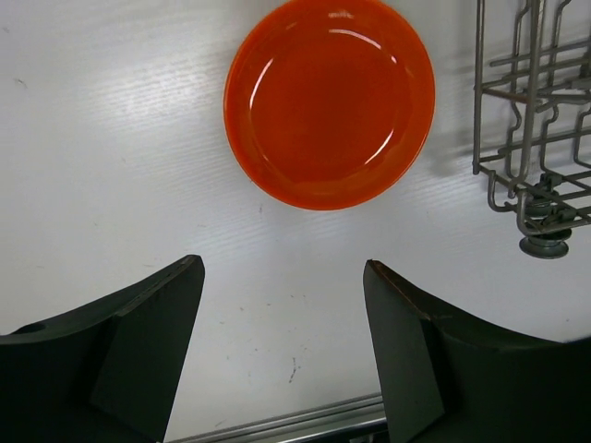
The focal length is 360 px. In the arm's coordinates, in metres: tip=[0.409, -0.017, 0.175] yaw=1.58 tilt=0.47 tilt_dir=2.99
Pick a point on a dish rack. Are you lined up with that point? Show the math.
Dish rack: at (545, 78)
Where the gripper would land: (274, 170)
Gap right in the picture ≈ 0.212 m
Gap up in the picture ≈ 0.066 m
Picture right, in the arm's axes = (cos(yaw), sin(yaw)) = (cos(1.58), sin(1.58)) = (-0.009, 1.000)
Picture up, in the arm's axes = (-sin(yaw), cos(yaw)) = (-1.000, -0.009)
Move = gap right * picture right + gap up * picture up = 0.212 * (-0.009, 1.000) + 0.066 * (-1.000, -0.009) = (-0.068, 0.211) m
Target = tip + move = (0.409, -0.017) + (-0.068, 0.211) = (0.341, 0.194) m
Distance to move = sqrt((-0.068)^2 + 0.211^2) = 0.222 m
Lined up (within 0.02 m)? 0.222 >= 0.02, so no
